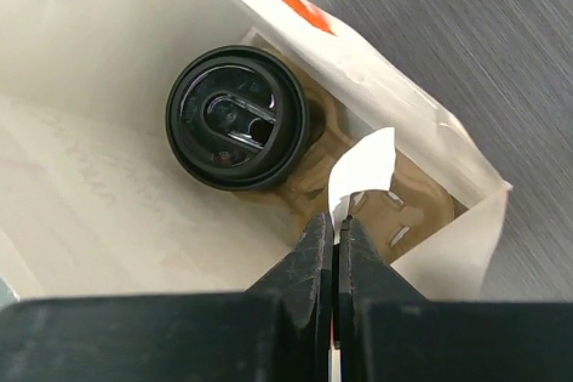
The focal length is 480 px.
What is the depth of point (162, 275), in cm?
19.8
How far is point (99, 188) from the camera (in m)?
0.22
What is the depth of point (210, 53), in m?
0.28
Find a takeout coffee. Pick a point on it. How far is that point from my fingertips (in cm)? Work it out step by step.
Where the fingertips would meet: pixel (339, 229), depth ≈ 14.9 cm
Takeout coffee: pixel (235, 117), depth ≈ 28.0 cm
Forward = object depth - fingertip depth = 28.0 - 14.9 = 13.1 cm
Right of the fingertips ≈ -6.4 cm
Down from the fingertips ≈ -5.0 cm
Total distance = √(forward² + right² + down²) = √(13.1² + (-6.4)² + (-5.0)²) = 15.4 cm
